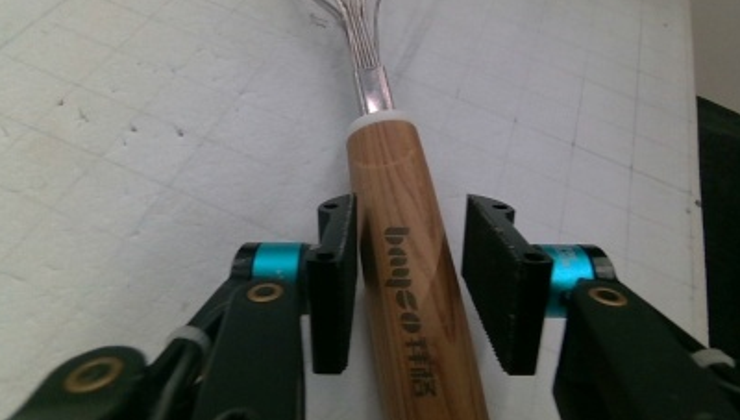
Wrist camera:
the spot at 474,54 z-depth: 17.1 cm
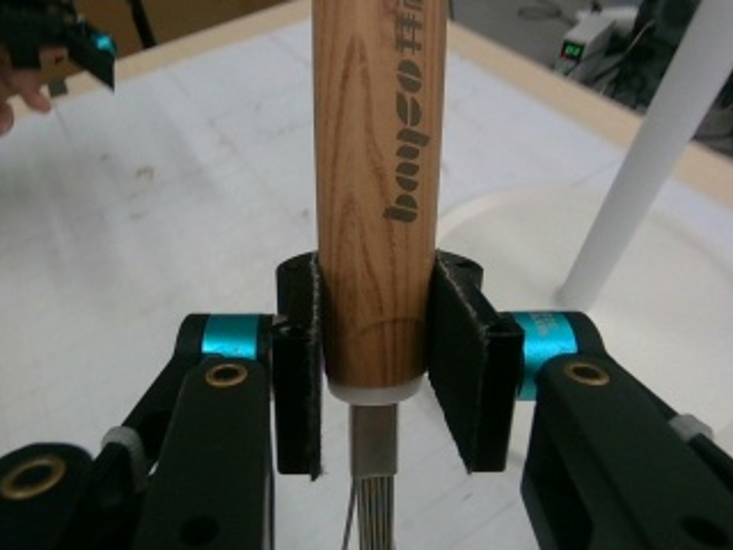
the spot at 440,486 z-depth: 25.0 cm
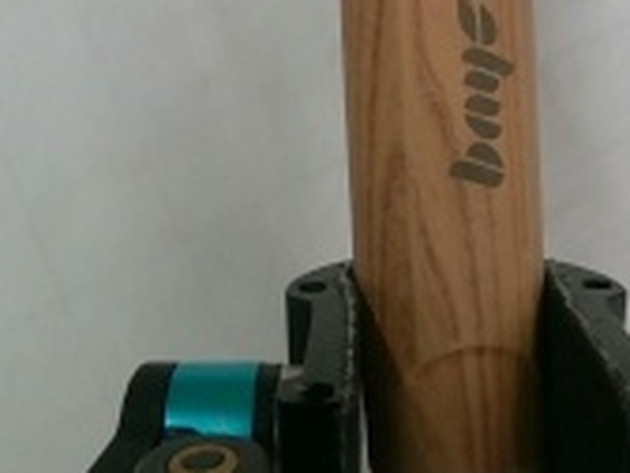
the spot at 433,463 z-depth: 7.8 cm
